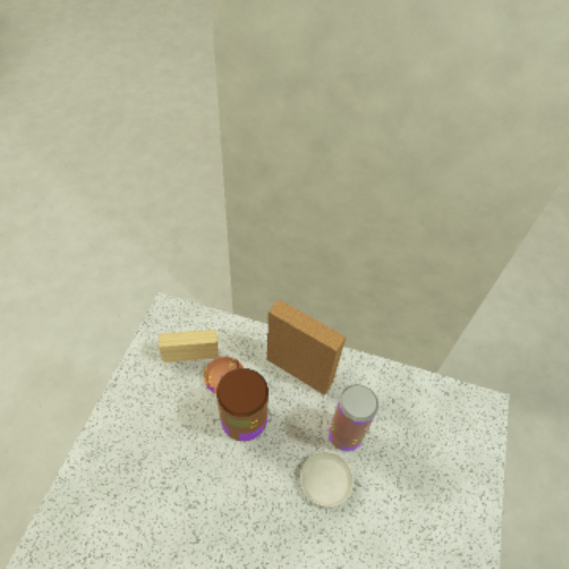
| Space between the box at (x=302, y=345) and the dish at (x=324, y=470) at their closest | 9.6 cm |
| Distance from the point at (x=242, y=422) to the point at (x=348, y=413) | 15.0 cm |
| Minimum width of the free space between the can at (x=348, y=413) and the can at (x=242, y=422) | 9.6 cm |
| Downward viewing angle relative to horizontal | 54 deg |
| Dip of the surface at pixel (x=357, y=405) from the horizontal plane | 0 deg |
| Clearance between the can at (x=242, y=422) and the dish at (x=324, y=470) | 7.9 cm |
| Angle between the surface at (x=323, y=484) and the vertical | 90 deg |
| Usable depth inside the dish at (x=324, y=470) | 1.3 cm |
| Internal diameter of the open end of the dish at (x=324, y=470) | 7.5 cm |
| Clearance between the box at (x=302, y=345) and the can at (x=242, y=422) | 6.9 cm |
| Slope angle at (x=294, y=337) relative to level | 89 deg |
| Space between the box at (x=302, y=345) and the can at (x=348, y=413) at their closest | 4.4 cm |
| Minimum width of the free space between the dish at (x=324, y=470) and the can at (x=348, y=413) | 1.2 cm |
